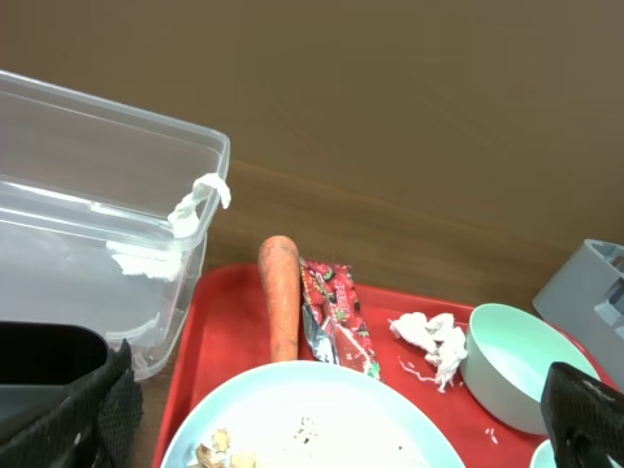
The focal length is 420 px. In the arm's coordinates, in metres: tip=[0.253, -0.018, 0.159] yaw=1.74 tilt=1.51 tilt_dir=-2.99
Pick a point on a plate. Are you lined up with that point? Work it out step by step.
Plate: at (373, 419)
Going straight down, the gripper lands: below the picture
Gap right in the picture ≈ 0.080 m
Gap up in the picture ≈ 0.124 m
Picture right, in the arm's axes = (cos(yaw), sin(yaw)) = (cos(1.74), sin(1.74)) = (-0.168, 0.986)
Picture up, in the arm's axes = (-sin(yaw), cos(yaw)) = (-0.986, -0.168)
Move = gap right · picture right + gap up · picture up = 0.080 · (-0.168, 0.986) + 0.124 · (-0.986, -0.168) = (-0.136, 0.058) m
New position = tip + move = (0.253, -0.018) + (-0.136, 0.058) = (0.117, 0.040) m
Length of the move = √((-0.136)² + 0.058²) = 0.148 m
Lined up (within 0.02 m)? 0.148 ≥ 0.02, so no
